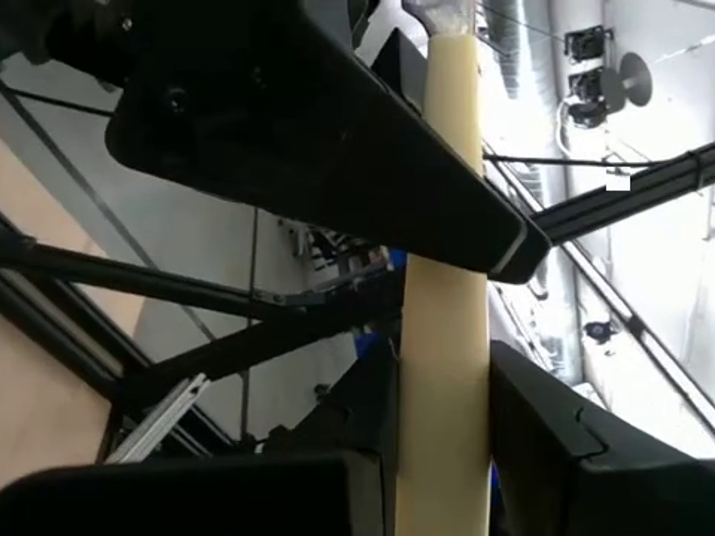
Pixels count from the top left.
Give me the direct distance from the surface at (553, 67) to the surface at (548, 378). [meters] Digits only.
4.65
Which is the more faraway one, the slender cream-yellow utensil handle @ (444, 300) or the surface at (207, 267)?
surface at (207, 267)
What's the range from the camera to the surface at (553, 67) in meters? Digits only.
4.05
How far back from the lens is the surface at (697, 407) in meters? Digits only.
3.36
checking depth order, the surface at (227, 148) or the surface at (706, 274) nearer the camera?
surface at (227, 148)
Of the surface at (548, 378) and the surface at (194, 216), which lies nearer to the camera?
surface at (548, 378)
